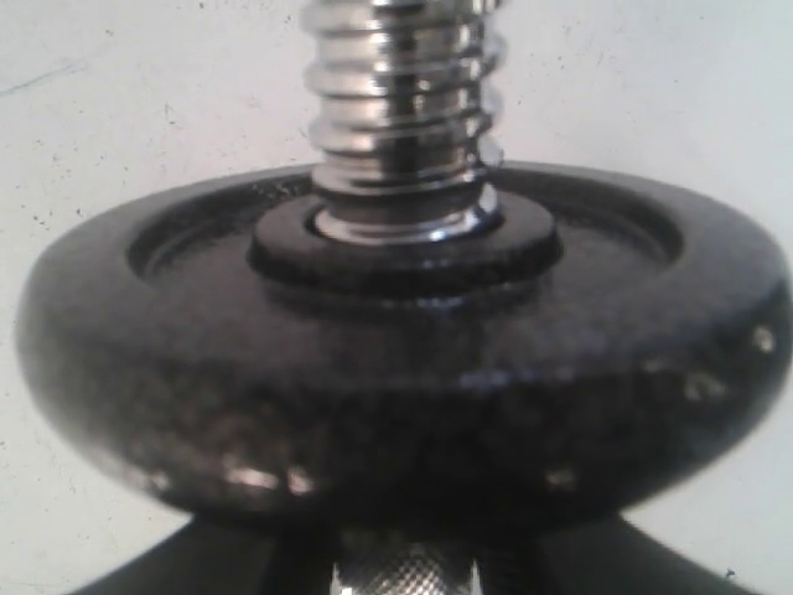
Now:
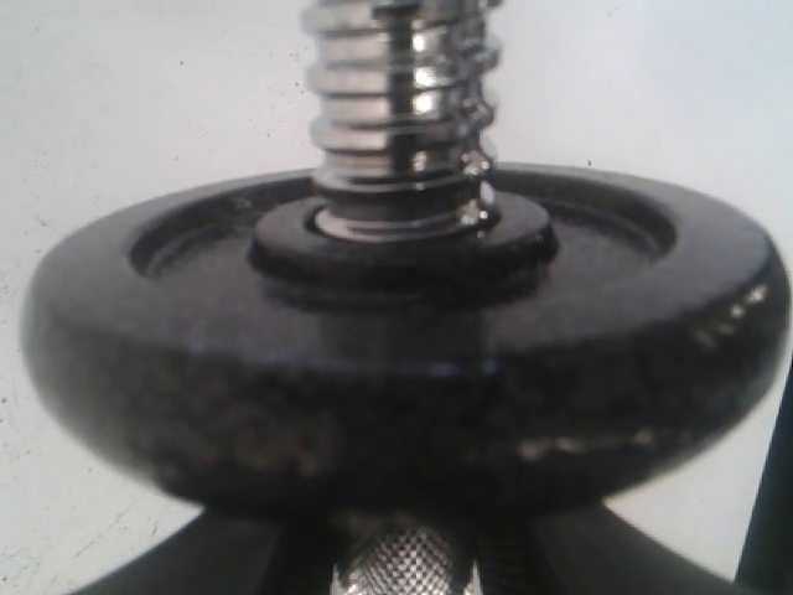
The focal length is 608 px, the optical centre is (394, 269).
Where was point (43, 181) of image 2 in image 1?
[311, 100]
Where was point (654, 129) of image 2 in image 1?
out of view
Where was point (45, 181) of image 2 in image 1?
[312, 101]
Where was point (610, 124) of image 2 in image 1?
out of view
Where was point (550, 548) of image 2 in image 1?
on the gripper
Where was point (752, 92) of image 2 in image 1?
out of view
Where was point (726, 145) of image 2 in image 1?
out of view
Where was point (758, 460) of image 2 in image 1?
out of view
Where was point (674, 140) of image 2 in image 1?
out of view
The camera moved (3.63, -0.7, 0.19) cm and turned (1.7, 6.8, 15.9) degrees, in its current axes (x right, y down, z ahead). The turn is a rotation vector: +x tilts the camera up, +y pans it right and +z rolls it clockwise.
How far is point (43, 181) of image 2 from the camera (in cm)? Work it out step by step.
Match in image 1: (311, 100)
Lens distortion: small
Without the rotation = (311, 100) rotated by (-1.7, -6.8, -15.9) degrees = (196, 154)
Parallax in x = 196 - 43 = 153 px
Pixels from centre = 196 - 394 = -198 px
Depth = (focal length * move right - pixels from centre * move ahead) / parallax = (608 * 3.63 - (-198) * 0.19) / 153 = (2207.04 - (-37.62)) / 153 = 2244.66 / 153 = 14.7 cm
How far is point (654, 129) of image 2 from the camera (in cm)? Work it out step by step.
Match in image 1: out of view, so can't triangulate
Depth by eye: about 24.1 cm
